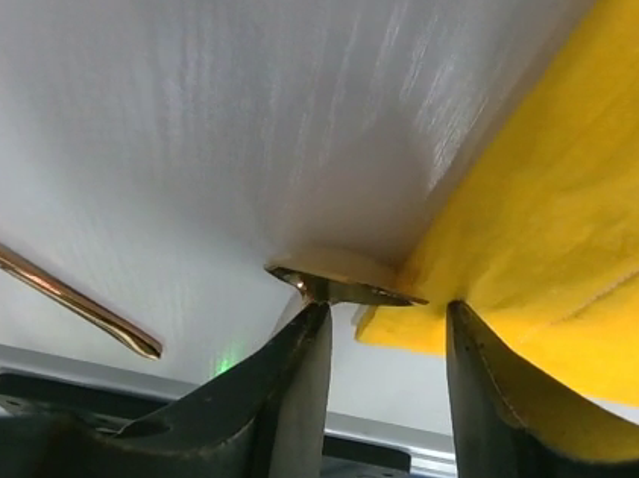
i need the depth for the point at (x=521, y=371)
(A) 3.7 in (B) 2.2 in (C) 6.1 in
(A) 3.7 in

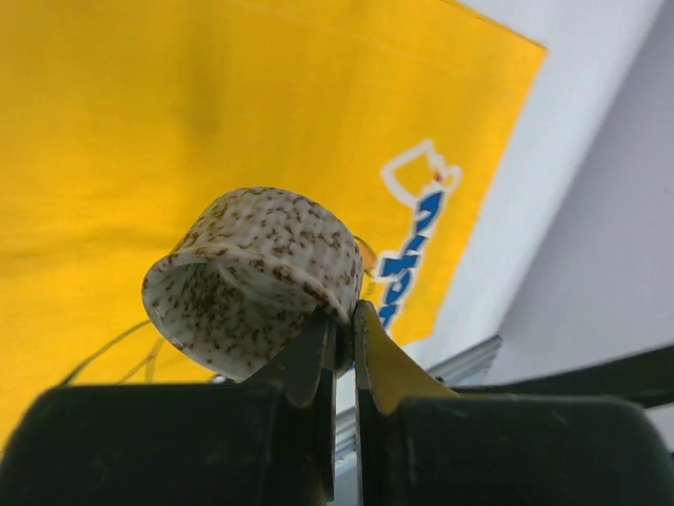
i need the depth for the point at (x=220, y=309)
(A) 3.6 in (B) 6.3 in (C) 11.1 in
(B) 6.3 in

